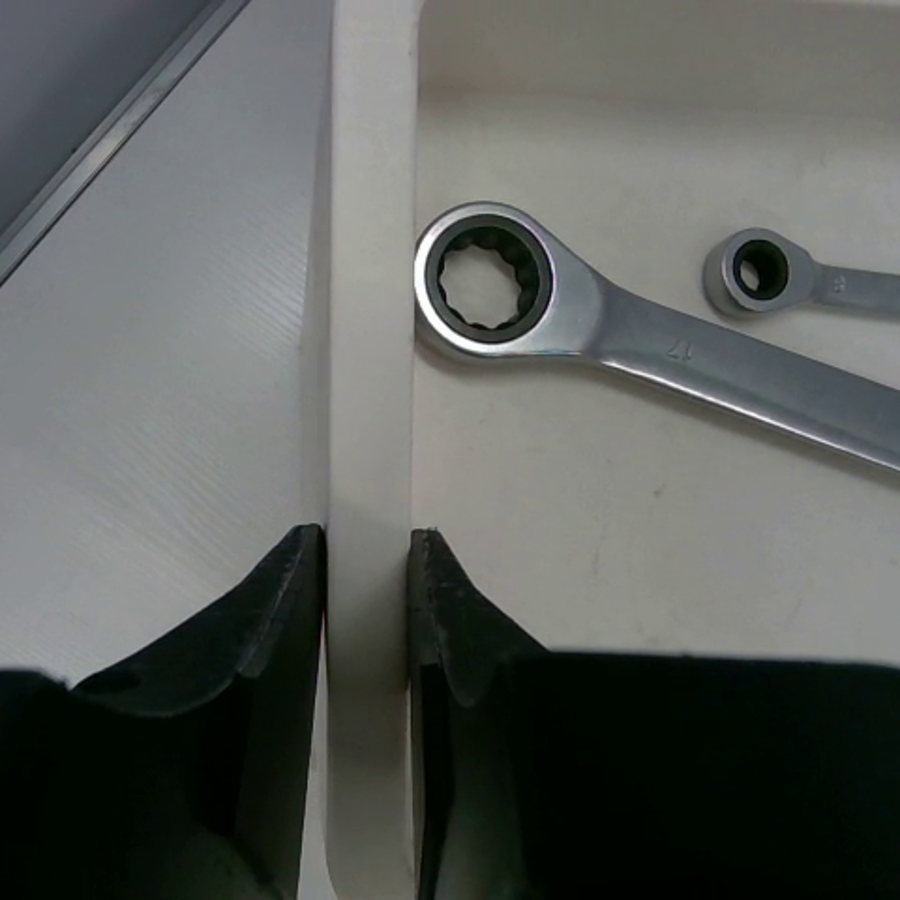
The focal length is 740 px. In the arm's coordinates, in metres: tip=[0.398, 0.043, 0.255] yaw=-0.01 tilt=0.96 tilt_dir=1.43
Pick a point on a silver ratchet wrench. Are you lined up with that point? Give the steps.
Silver ratchet wrench: pixel (574, 314)
Going straight down, the gripper lands at: (362, 545)
Error right in the picture ~ 0.040 m
Error up in the picture ~ 0.045 m
Picture right, in the arm's axes = (cos(yaw), sin(yaw)) = (cos(-0.01), sin(-0.01)) = (1.000, -0.010)
Picture up, in the arm's axes = (-sin(yaw), cos(yaw)) = (0.010, 1.000)
Move = error right * picture right + error up * picture up = 0.040 * (1.000, -0.010) + 0.045 * (0.010, 1.000) = (0.040, 0.045) m
Target = tip + move = (0.398, 0.043) + (0.040, 0.045) = (0.438, 0.088) m
Length of the move = sqrt(0.040**2 + 0.045**2) = 0.060 m
Lined up (within 0.02 m)? 0.060 >= 0.02, so no
